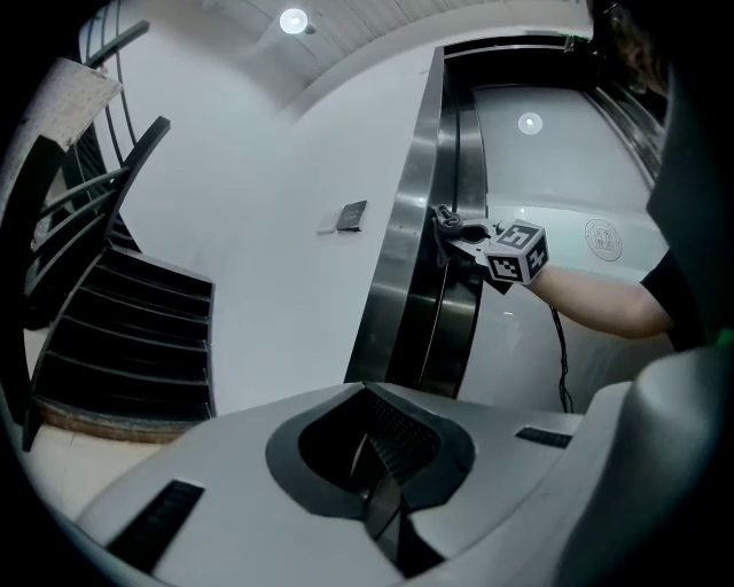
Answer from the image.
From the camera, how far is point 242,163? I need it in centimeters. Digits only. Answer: 129.7
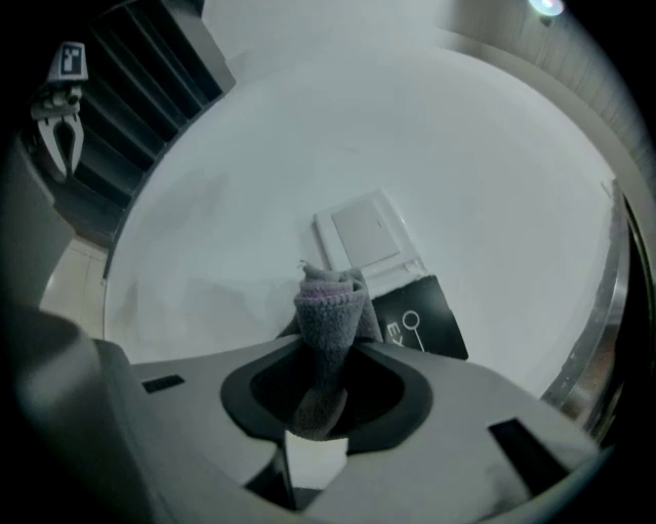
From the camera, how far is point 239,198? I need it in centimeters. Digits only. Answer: 20.1
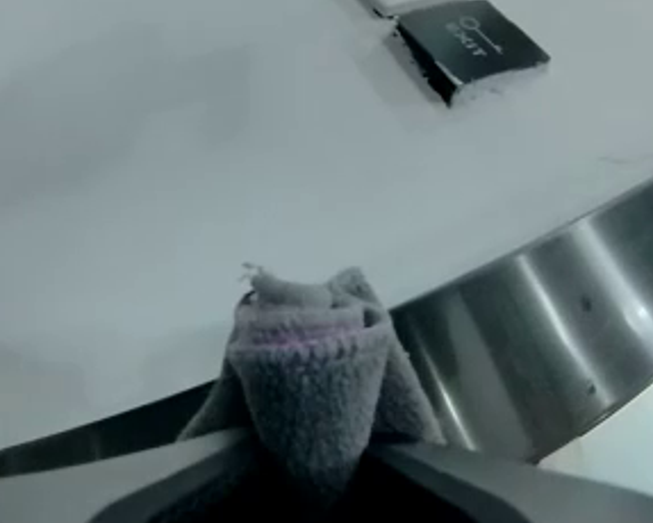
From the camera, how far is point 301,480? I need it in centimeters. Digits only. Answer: 8.3
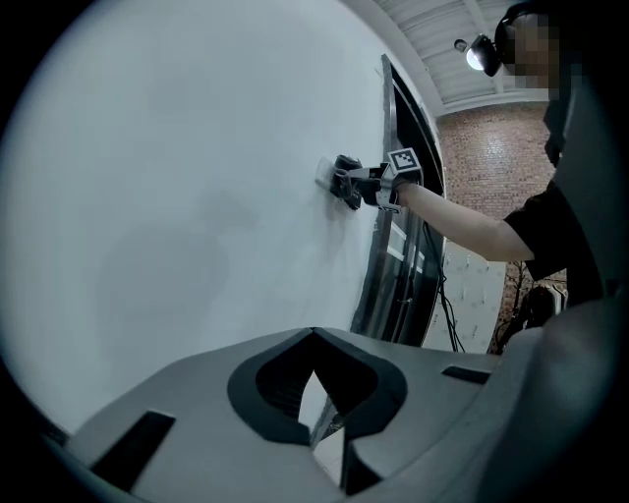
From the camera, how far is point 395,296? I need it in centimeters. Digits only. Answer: 110.2
